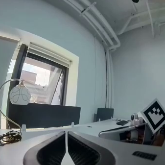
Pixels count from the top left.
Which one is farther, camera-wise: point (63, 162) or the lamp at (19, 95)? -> The lamp at (19, 95).
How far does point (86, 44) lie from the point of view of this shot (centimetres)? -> 143.4cm.
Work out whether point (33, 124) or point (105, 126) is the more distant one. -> Point (105, 126).
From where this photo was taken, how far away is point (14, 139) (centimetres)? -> 23.4cm.
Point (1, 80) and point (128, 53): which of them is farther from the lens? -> Point (128, 53).
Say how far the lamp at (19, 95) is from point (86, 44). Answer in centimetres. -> 145.3cm.
